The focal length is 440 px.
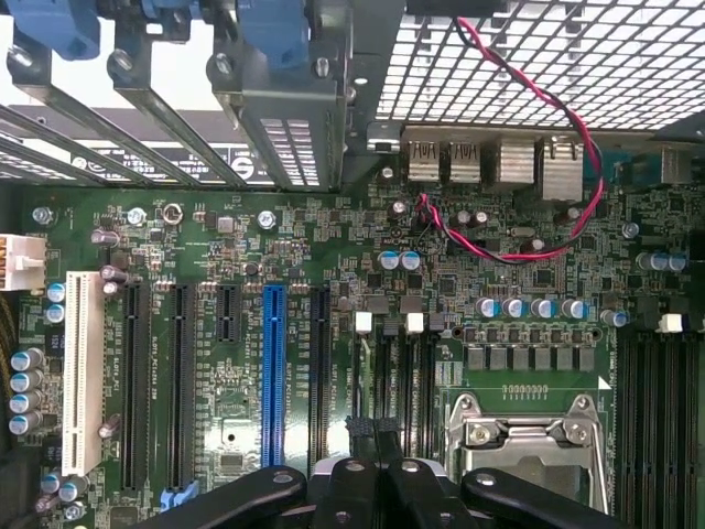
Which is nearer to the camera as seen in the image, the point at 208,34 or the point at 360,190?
the point at 208,34

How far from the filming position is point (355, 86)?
0.434ft

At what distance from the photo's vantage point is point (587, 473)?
0.659ft

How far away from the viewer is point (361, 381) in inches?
7.83

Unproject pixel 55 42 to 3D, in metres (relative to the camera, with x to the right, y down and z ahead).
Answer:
(-0.056, -0.043, 0.082)

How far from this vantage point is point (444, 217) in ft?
0.661

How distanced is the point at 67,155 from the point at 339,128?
0.099 meters

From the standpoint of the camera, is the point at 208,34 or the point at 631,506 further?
the point at 631,506

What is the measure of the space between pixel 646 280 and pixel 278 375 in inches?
7.07

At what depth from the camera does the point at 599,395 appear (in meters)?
0.204

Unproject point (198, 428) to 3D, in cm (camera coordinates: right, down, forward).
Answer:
(-7.0, 7.2, 19.7)

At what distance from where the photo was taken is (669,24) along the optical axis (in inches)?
3.85

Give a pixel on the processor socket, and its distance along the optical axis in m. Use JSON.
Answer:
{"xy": [529, 435], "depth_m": 0.196}

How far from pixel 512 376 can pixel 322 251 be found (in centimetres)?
10.6

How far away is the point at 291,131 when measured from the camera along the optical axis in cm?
11.3

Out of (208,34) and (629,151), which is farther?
(629,151)

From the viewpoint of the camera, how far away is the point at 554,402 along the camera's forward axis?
0.203 m

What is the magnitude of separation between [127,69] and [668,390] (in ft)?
0.812
